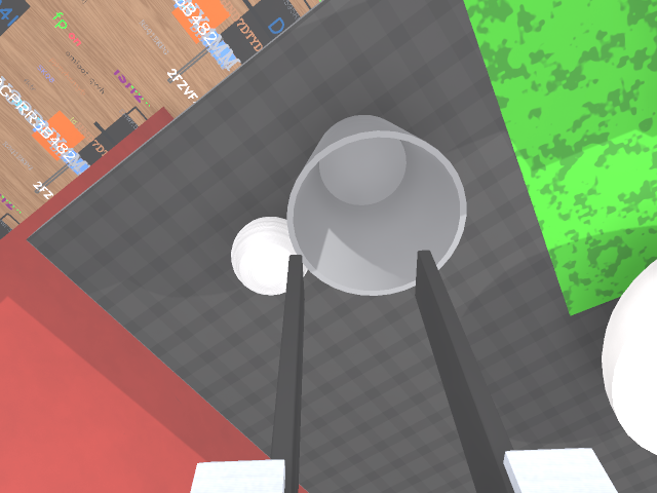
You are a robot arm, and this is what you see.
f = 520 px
quick q: the point at (x=415, y=448) farther from cam than the cup at (x=374, y=206)? (Y/N) -> Y
camera to the point at (x=155, y=262) distance pls
Answer in inches. -> approximately 14.1 in
Give me the range from the camera to the ball at (x=263, y=255). Answer in inches. -> approximately 12.0 in
What's the range from the camera to the point at (x=84, y=121)? Answer in inches. -> approximately 39.3 in
Range to the point at (x=460, y=195)? Answer in inches. -> approximately 9.7 in
